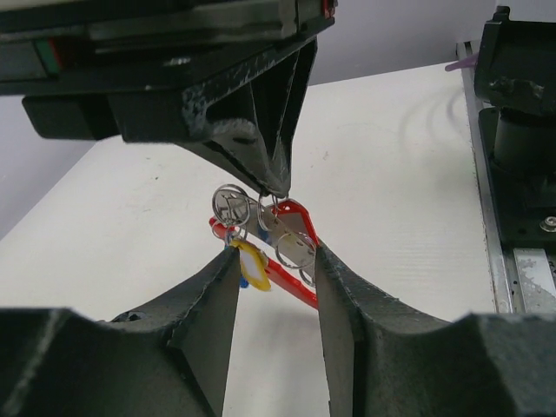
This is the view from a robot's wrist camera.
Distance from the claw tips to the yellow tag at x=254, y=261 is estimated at 49 mm.
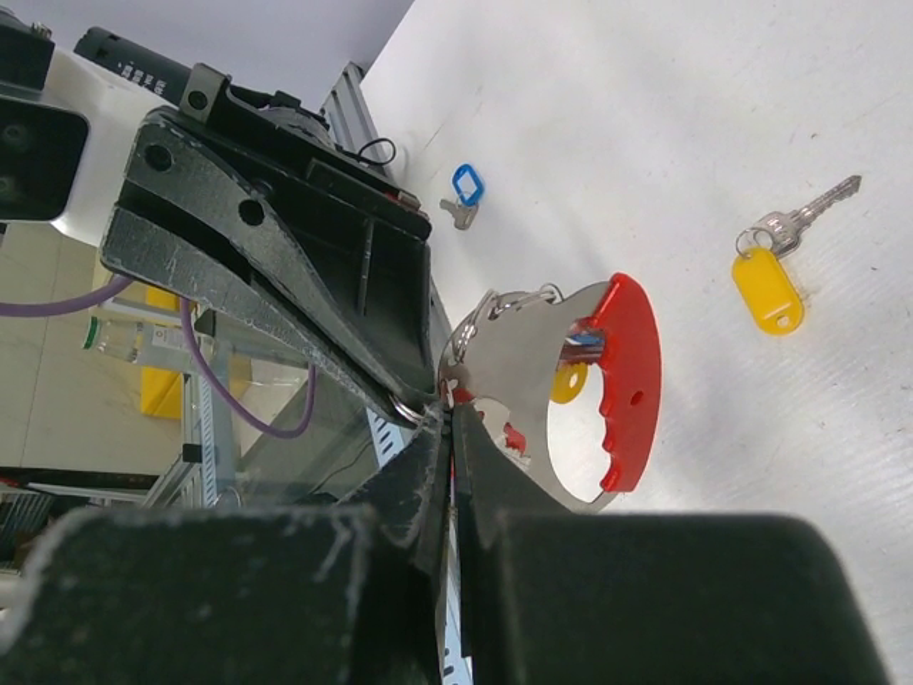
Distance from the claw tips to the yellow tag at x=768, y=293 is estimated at 197 mm.
